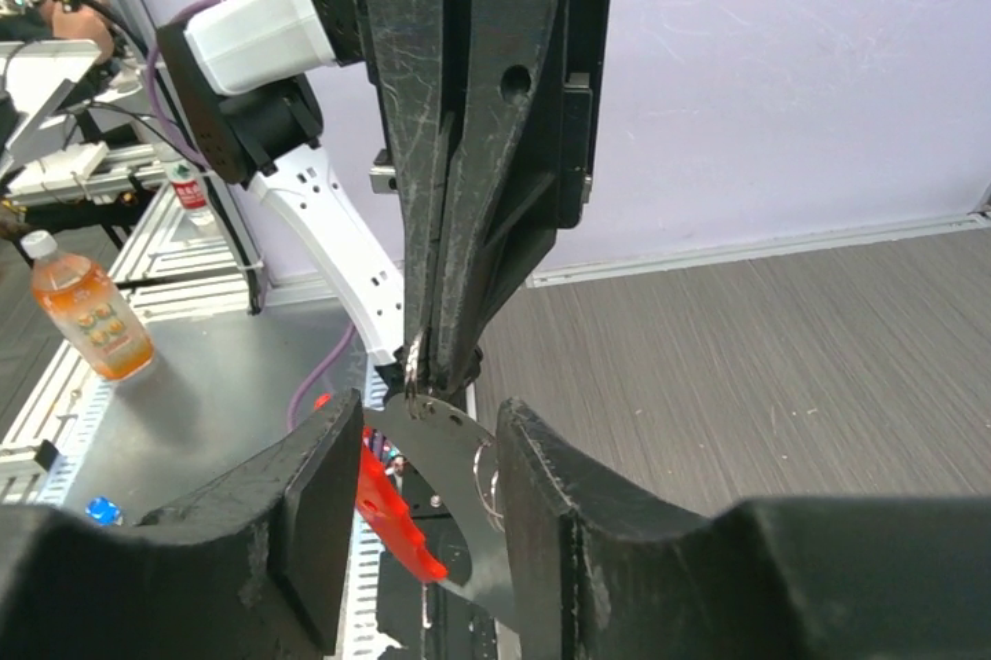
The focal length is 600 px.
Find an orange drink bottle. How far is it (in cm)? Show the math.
Position in the image: (75, 292)
Opposite edges: (31, 234), (136, 370)
Size in the image = √((136 - 31)² + (370 - 234)²) = 172 px
Physical size ≈ 19.8 cm
Distance = focal length × physical size / size in the image = 600 × 19.8 / 172 = 69.1 cm
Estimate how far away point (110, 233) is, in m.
1.636
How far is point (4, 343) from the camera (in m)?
2.205
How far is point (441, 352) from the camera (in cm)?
15.4
